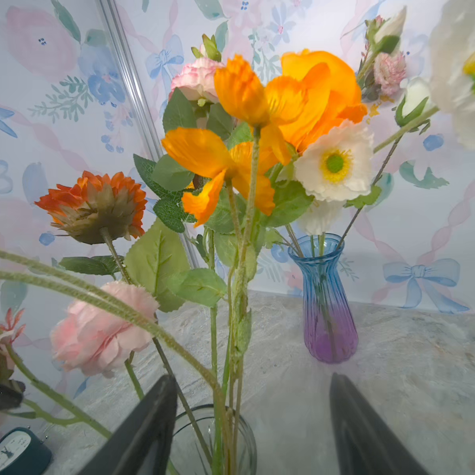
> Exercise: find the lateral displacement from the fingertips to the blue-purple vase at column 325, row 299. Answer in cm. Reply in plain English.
To line the gripper up with the blue-purple vase at column 325, row 299, it needs to move 13.9 cm right.
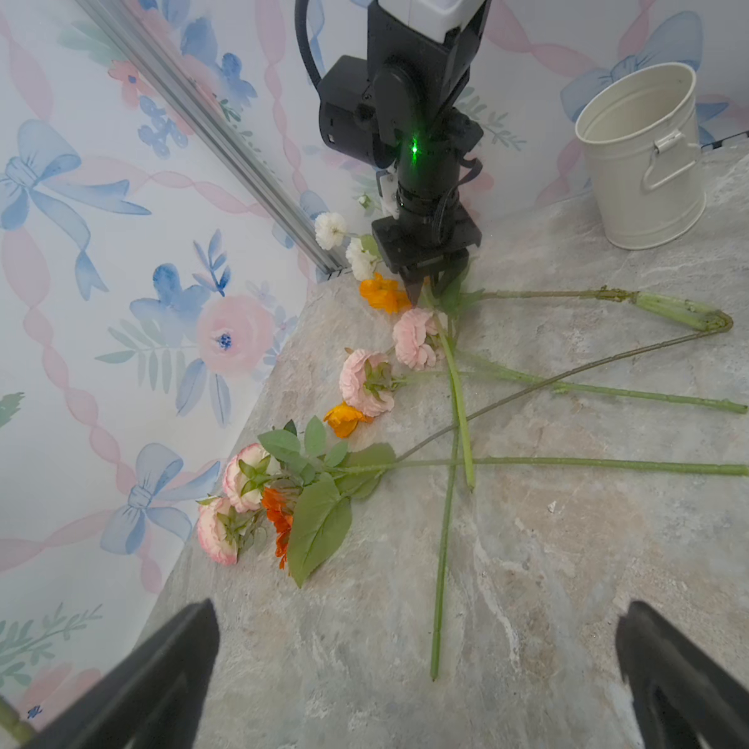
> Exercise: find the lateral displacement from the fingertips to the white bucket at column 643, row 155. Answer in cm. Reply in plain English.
To line the gripper up with the white bucket at column 643, row 155, it needs to move 19.5 cm right.
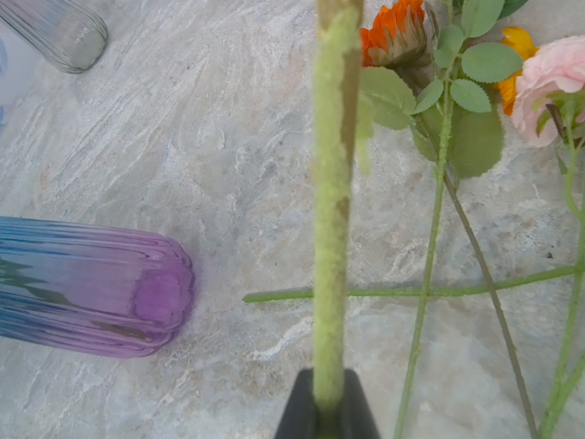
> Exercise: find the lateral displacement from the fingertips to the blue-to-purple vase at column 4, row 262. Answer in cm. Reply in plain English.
To line the gripper up with the blue-to-purple vase at column 4, row 262, it needs to move 20.4 cm left.
